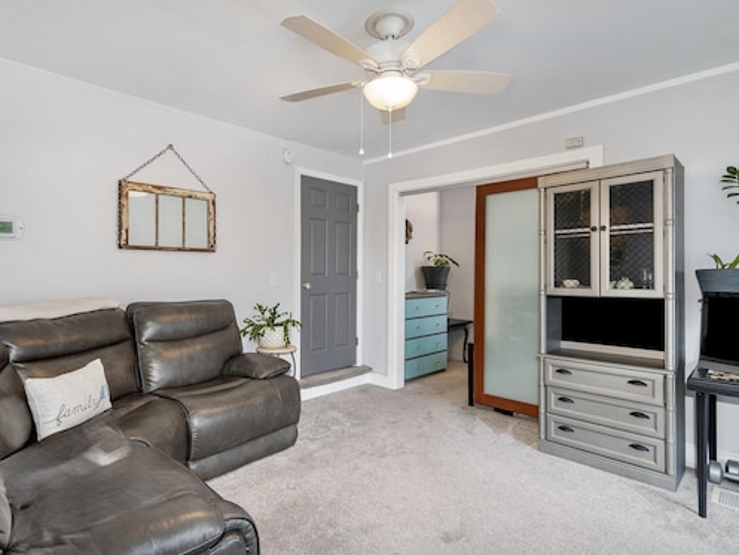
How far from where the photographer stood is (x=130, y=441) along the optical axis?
1857 mm

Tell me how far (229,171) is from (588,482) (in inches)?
137

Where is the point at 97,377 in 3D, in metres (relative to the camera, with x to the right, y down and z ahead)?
(-1.47, 0.54, 2.25)

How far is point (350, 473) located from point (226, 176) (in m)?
2.61

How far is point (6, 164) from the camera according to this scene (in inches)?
100

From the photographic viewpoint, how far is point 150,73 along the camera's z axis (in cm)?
271

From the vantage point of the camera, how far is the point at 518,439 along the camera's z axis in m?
3.22

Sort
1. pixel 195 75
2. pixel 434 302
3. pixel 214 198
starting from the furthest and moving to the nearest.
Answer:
1. pixel 434 302
2. pixel 214 198
3. pixel 195 75

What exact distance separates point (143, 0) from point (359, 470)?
9.10 feet

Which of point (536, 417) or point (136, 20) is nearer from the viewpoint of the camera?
point (136, 20)

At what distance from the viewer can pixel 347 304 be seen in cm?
476

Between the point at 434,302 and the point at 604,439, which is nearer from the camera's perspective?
the point at 604,439

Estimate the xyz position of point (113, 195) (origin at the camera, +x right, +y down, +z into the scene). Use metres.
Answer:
(-1.86, -0.60, 3.04)

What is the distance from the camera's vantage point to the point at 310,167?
436 centimetres

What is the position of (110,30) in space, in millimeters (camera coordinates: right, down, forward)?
(-1378, -1313, 2211)

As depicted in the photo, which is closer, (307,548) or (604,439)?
(307,548)

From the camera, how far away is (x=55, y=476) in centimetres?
150

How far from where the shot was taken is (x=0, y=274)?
2.55 meters

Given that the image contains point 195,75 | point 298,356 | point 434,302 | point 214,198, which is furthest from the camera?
point 434,302

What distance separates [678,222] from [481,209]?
154 centimetres

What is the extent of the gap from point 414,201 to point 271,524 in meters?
4.79

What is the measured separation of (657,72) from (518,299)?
1.86m

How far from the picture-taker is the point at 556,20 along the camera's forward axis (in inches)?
84.4
